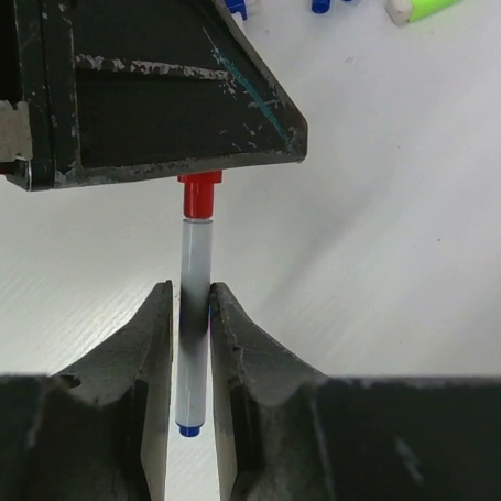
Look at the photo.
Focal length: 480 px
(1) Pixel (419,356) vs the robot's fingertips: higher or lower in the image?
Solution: lower
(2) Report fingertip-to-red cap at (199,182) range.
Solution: 3.9 centimetres
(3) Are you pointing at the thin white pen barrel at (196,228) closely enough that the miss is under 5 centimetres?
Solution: yes
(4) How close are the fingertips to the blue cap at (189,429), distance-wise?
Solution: 4.7 centimetres
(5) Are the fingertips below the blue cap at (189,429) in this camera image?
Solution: no
